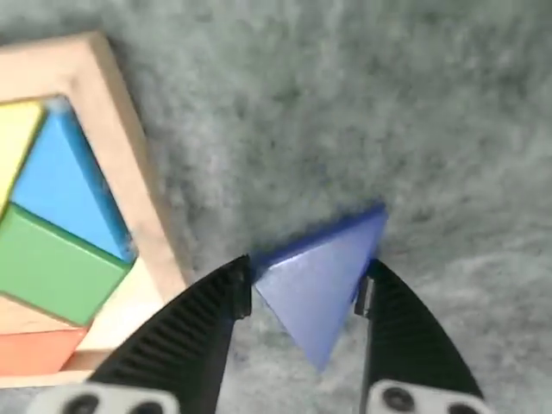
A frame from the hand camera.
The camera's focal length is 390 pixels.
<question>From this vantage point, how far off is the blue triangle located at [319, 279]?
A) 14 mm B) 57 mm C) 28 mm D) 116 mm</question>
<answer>D</answer>
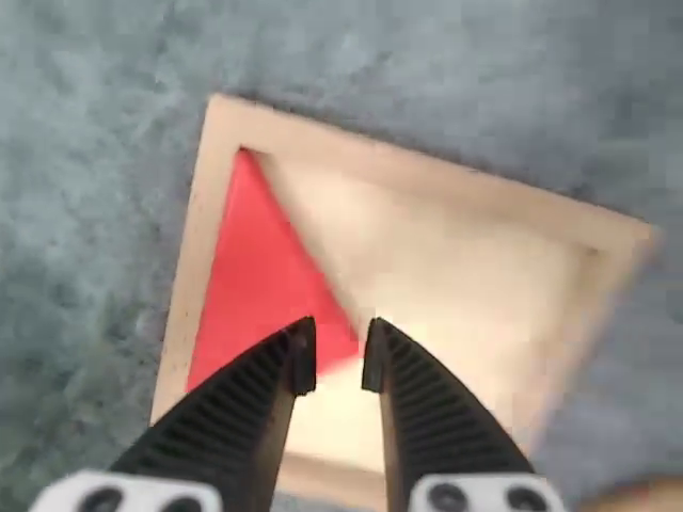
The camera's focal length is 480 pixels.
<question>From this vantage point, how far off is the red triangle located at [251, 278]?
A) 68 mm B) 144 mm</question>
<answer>B</answer>
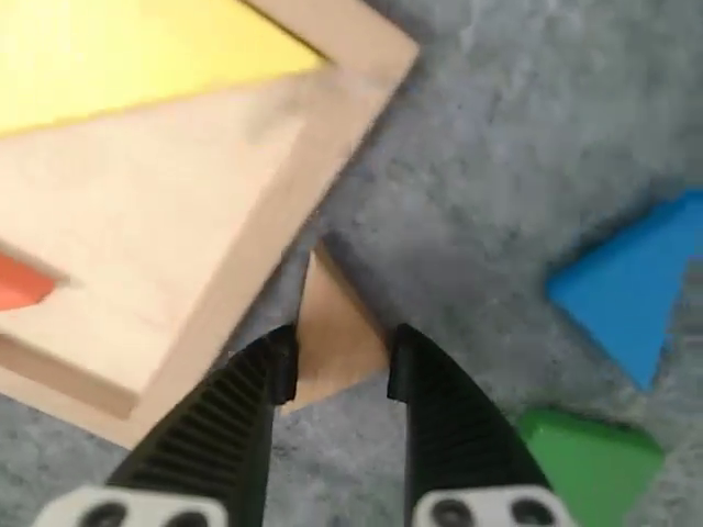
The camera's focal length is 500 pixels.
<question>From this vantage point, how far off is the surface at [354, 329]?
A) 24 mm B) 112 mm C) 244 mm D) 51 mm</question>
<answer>B</answer>
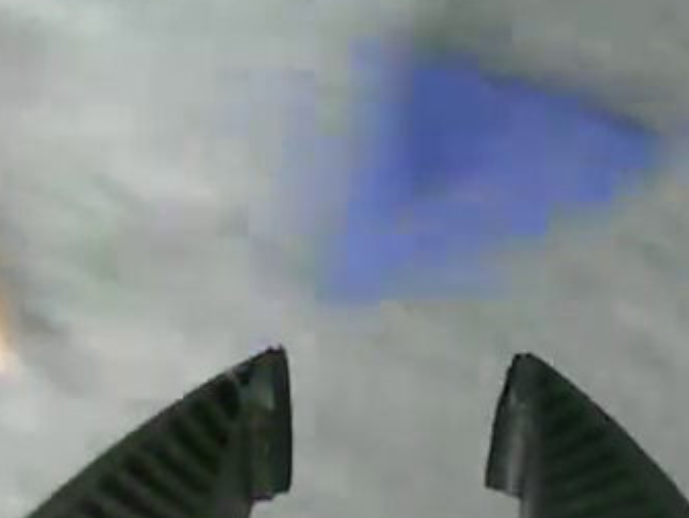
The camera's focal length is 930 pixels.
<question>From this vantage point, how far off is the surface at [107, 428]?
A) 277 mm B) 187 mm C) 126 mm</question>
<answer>B</answer>
